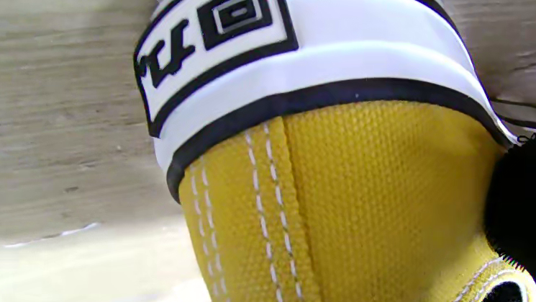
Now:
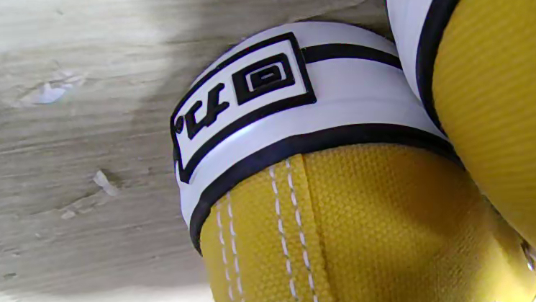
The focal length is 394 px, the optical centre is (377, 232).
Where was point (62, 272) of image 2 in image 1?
[124, 188]
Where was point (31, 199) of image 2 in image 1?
[135, 108]
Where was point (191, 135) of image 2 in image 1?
moved
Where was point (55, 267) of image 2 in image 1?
[121, 181]
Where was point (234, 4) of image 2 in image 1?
out of view
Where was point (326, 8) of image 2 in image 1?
out of view
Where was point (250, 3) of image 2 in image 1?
out of view
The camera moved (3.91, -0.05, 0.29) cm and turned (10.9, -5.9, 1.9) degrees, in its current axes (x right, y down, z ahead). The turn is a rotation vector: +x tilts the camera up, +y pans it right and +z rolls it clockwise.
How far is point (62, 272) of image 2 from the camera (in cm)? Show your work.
Same point in image 1: (124, 188)
Lens distortion: small
Corrected for the turn = (124, 188) rotated by (-10.9, 5.9, -1.9) degrees = (178, 271)
Disparity in x = 178 − 62 = 116 px
Pixels from centre = 178 − 377 = -199 px
Depth = (focal length × move right − pixels from centre × move ahead) ÷ disparity = (394 × 3.91 − (-199) × 0.29) ÷ 116 = (1540.54 − (-57.71)) ÷ 116 = 1598.25 ÷ 116 = 13.8 cm
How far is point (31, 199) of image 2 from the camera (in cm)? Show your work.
Same point in image 1: (135, 108)
Lens distortion: small
Corrected for the turn = (135, 108) rotated by (-10.9, 5.9, -1.9) degrees = (193, 198)
Disparity in x = 193 − 31 = 162 px
Pixels from centre = 193 − 377 = -184 px
Depth = (focal length × move right − pixels from centre × move ahead) ÷ disparity = (394 × 3.91 − (-184) × 0.29) ÷ 162 = (1540.54 − (-53.36)) ÷ 162 = 1593.9 ÷ 162 = 9.8 cm
